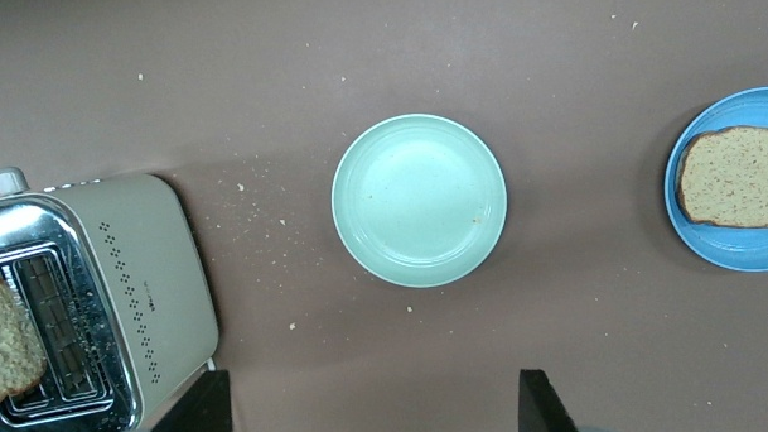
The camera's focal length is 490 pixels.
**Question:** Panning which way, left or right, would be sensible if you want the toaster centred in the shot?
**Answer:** left

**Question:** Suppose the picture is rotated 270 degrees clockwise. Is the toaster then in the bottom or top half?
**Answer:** bottom

